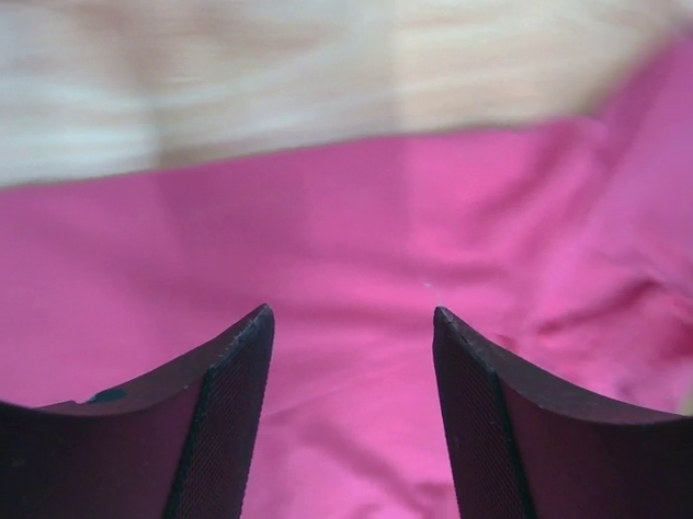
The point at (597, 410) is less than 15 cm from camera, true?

yes

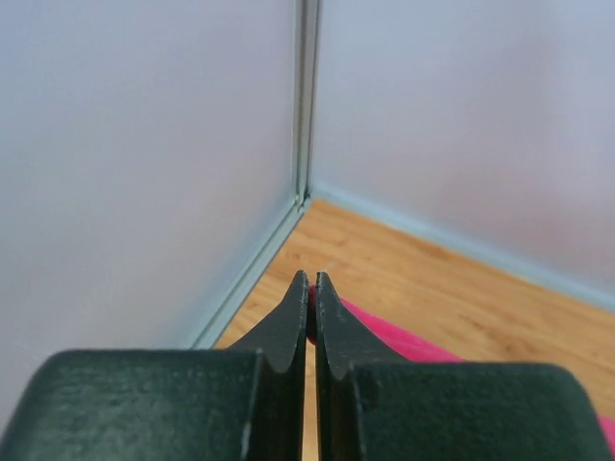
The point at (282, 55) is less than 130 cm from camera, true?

yes

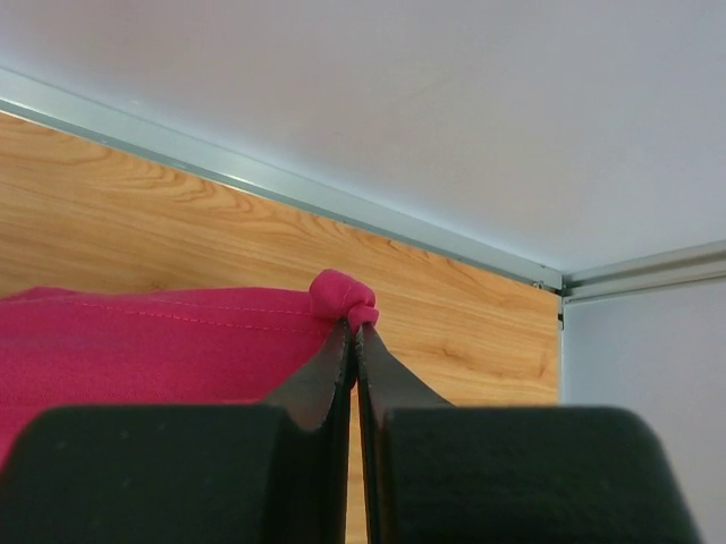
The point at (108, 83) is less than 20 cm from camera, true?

no

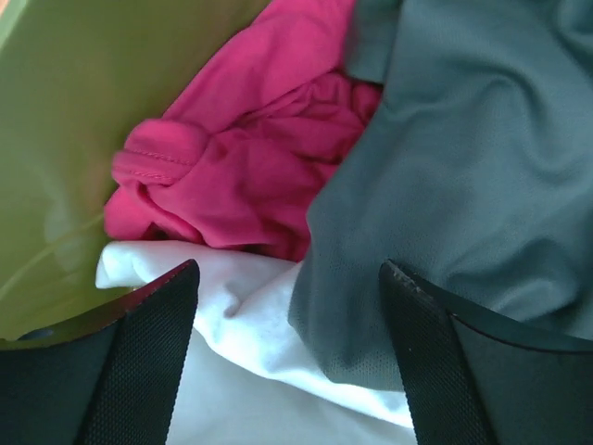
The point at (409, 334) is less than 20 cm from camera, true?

yes

